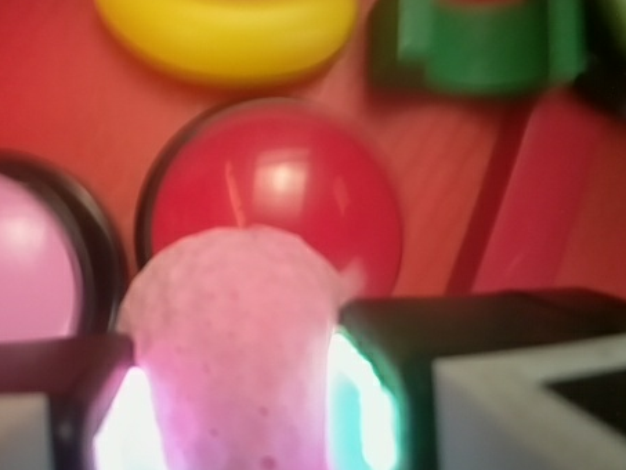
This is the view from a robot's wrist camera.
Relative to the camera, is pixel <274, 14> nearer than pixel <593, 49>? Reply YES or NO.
YES.

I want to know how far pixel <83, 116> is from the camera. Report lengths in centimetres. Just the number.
14.4

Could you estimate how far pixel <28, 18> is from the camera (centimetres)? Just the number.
14.0

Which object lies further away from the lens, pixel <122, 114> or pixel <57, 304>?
pixel <122, 114>

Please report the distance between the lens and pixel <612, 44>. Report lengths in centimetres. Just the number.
15.4

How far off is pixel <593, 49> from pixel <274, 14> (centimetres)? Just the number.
10.9

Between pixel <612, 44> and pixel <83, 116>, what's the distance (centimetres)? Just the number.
18.0

